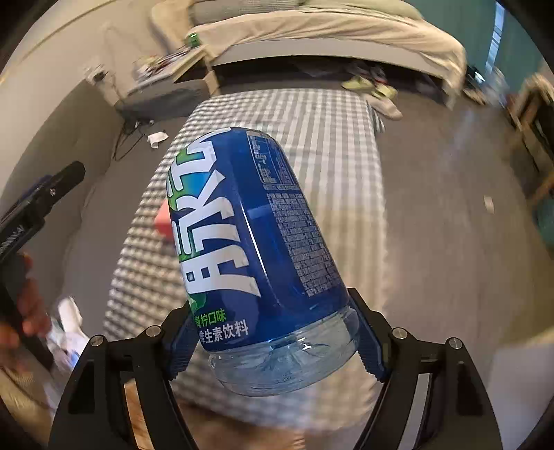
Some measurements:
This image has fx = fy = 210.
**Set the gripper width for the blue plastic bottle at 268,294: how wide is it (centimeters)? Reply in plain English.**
Width-wise, the blue plastic bottle at 268,294 comes in at 6.4 centimeters.

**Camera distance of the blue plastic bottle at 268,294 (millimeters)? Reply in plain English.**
The camera sees the blue plastic bottle at 268,294 at a depth of 74 millimeters.

